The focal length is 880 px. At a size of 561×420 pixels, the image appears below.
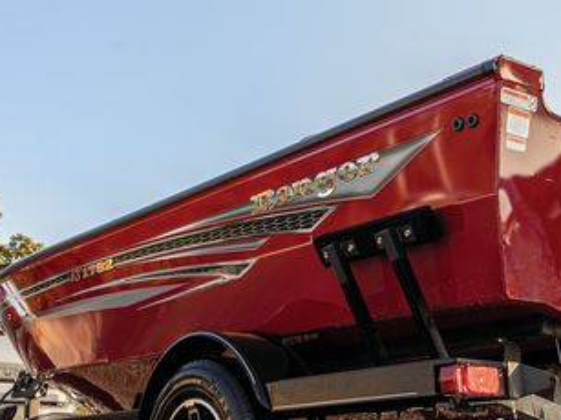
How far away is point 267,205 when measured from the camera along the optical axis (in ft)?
15.1

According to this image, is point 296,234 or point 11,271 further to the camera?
point 11,271

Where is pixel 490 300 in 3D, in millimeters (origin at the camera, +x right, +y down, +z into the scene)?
(897, 385, 3677)

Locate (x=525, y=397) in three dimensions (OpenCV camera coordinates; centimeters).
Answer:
(105, 80, 368)

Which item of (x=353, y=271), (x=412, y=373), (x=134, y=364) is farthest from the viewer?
(x=134, y=364)

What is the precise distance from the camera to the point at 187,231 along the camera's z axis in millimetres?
5159

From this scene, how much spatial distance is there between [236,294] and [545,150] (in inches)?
75.4

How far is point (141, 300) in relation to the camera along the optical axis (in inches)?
222

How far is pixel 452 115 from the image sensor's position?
12.2 feet

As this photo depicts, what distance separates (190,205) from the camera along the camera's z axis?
512 centimetres

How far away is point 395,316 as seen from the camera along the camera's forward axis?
13.5 feet

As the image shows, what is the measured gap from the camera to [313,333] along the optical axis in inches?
181

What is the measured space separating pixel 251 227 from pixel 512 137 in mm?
1606

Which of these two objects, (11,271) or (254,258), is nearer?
(254,258)

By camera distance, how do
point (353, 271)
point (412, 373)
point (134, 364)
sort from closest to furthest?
point (412, 373) → point (353, 271) → point (134, 364)

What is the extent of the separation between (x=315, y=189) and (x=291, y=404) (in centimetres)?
105

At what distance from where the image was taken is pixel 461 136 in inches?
145

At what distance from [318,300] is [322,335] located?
26cm

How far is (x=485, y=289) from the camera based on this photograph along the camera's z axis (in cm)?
368

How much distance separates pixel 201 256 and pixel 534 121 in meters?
2.14

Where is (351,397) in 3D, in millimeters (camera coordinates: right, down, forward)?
(310, 805, 3752)

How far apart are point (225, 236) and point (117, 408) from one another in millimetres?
2493

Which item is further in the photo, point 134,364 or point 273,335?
point 134,364
